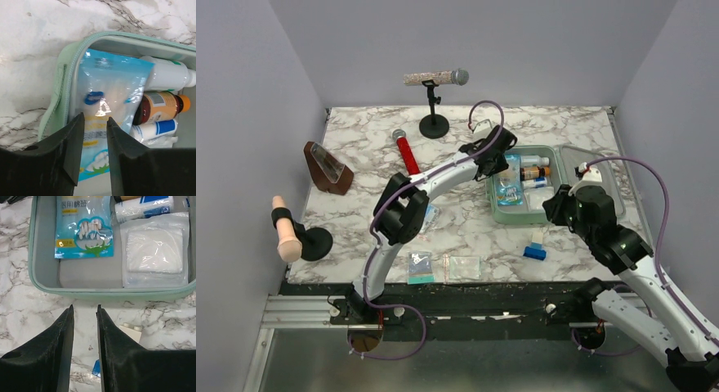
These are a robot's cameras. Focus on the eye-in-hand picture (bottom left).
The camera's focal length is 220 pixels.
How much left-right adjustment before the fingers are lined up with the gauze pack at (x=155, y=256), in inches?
4 in right
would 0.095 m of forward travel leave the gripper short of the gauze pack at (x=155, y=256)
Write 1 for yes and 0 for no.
1
